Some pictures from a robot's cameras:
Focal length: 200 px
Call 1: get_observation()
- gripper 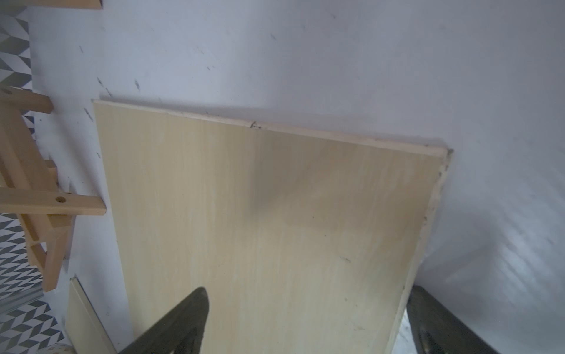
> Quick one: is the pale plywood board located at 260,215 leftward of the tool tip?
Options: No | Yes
Yes
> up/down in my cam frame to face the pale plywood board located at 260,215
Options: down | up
up
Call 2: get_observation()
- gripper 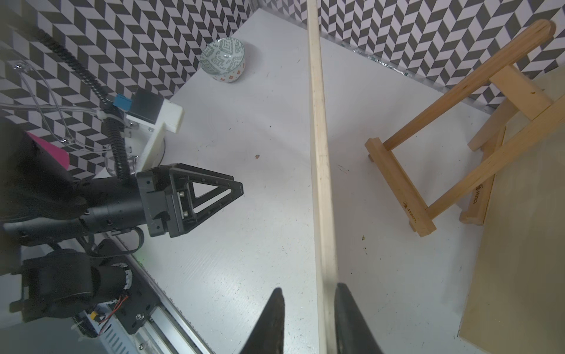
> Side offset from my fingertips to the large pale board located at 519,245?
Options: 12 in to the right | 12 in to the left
12 in to the right
